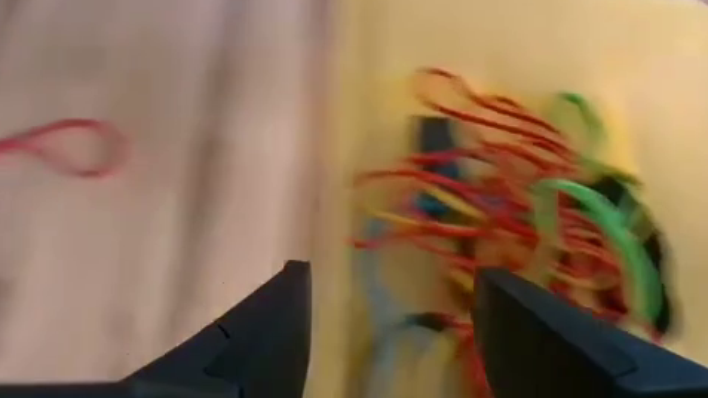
**What's the range from the camera to the point at (281, 15)?
[a] 14.1 cm
[b] 45.6 cm
[c] 25.4 cm**
c

**What is the depth value of the point at (324, 42)?
[a] 40.2 cm
[b] 25.3 cm
[c] 63.8 cm
[d] 101.4 cm**
b

**the depth at the point at (306, 233)?
[a] 21.1 cm
[b] 43.7 cm**
a

**From the camera, how far is the point at (468, 168)?
[a] 15.0 cm
[b] 21.7 cm
[c] 10.4 cm**
b

**What depth does the camera see the point at (546, 279) at?
[a] 37.1 cm
[b] 19.5 cm**
b

**Estimate the camera's range to the point at (336, 156).
[a] 22.9 cm
[b] 33.2 cm**
a

